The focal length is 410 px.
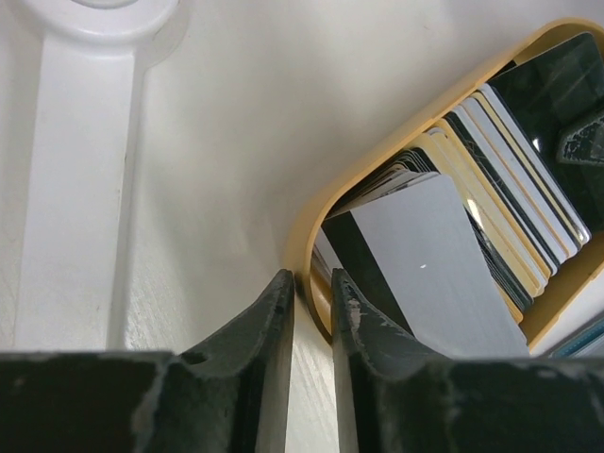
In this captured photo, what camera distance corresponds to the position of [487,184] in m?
0.162

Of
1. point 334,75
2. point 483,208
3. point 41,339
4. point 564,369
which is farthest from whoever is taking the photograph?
point 334,75

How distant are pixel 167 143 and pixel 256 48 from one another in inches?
2.24

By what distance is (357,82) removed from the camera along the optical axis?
19.0 centimetres

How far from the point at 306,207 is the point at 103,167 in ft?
0.242

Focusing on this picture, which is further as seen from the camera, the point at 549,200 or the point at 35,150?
the point at 549,200

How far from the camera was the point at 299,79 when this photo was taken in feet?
0.600

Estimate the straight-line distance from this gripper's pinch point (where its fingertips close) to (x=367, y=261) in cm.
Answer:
2.1

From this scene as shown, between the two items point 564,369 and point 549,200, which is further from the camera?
point 549,200

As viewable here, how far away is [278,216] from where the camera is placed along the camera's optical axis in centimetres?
17.9

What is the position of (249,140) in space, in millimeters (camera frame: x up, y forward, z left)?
(37, 176, 22)

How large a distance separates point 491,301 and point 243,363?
11.2 cm

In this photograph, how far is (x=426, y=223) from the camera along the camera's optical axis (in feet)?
0.460

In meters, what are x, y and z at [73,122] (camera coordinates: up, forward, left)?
(0.035, 0.140, 0.078)

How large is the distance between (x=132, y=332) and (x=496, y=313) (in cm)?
14.0

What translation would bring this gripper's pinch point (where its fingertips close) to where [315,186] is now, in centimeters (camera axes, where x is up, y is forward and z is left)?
(3.7, 3.5, -0.3)

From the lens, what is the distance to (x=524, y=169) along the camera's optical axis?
16.6cm

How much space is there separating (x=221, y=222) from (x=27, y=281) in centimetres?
7.0

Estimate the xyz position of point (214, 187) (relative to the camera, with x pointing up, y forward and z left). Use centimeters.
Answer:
(1.6, 17.2, 3.6)

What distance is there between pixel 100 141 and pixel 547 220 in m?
0.179

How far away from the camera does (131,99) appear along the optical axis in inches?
5.78

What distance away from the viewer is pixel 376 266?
14.9cm

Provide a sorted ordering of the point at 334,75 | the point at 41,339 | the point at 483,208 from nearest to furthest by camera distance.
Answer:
the point at 41,339
the point at 483,208
the point at 334,75

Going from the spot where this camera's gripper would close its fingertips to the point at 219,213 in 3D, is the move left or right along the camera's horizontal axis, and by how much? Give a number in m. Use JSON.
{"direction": "left", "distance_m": 0.038}

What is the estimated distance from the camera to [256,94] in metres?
0.178

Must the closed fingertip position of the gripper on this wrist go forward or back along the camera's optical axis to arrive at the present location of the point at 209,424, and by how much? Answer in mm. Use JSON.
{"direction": "back", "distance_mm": 106}

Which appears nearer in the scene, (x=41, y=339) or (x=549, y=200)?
(x=41, y=339)
